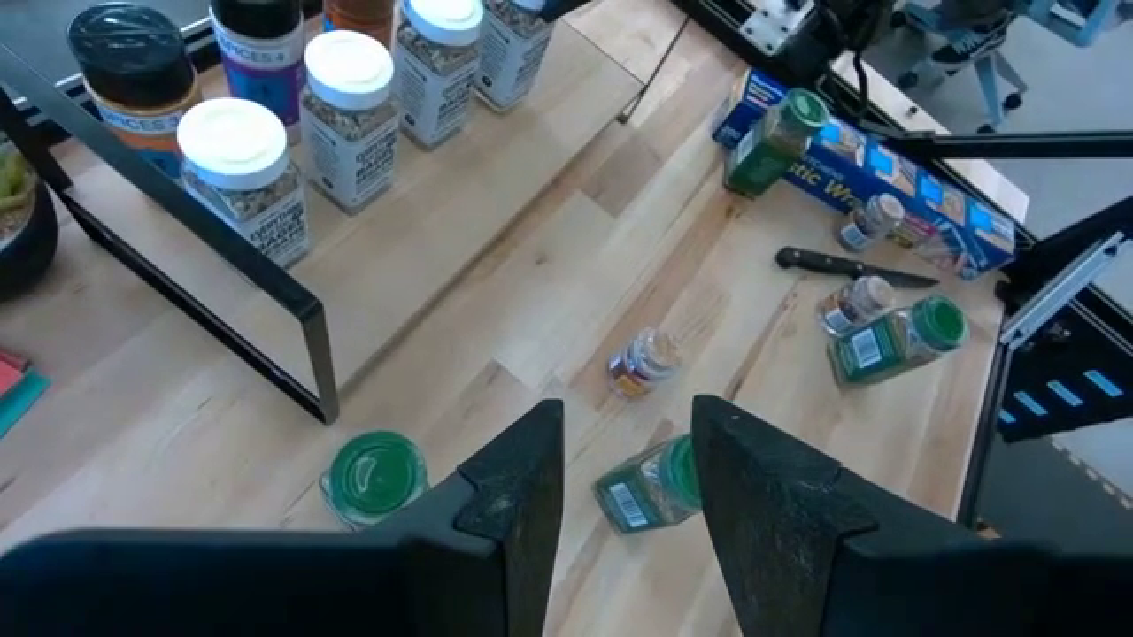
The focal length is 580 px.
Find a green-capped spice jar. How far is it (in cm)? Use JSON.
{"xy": [376, 480], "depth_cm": 26.5}
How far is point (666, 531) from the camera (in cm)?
41.5
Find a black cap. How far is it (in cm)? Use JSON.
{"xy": [124, 38], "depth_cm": 26.1}
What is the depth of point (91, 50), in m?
0.25
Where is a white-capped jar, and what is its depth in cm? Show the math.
Pixel: (347, 114)
Endpoints: (301, 122), (397, 122)
Size in pixels = 397 - 301 = 96 px
Physical size ~ 5.3 cm
Depth = focal length * physical size / size in pixels = 580 * 5.3 / 96 = 32.0 cm
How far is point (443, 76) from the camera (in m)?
0.37
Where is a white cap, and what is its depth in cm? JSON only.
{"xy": [231, 131], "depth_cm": 26.3}
